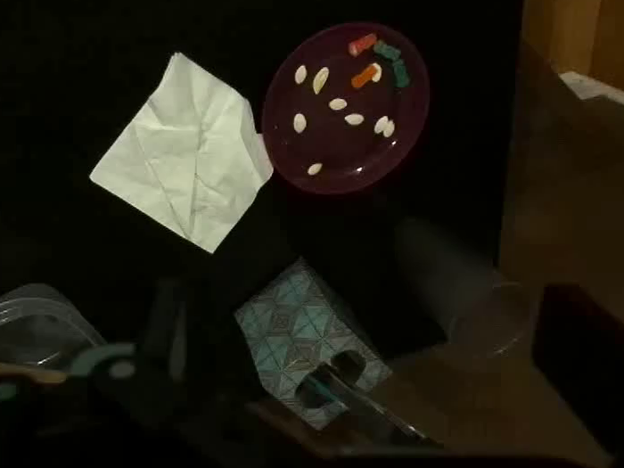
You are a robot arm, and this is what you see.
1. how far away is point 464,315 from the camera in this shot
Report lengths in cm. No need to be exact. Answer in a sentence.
From the viewpoint of this photo, point 464,315 is 76 cm away.
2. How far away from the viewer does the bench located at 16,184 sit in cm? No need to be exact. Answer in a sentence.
The camera depth at the bench located at 16,184 is 62 cm.
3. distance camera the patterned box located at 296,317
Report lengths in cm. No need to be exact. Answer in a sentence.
Looking through the camera, the patterned box located at 296,317 is about 74 cm away.
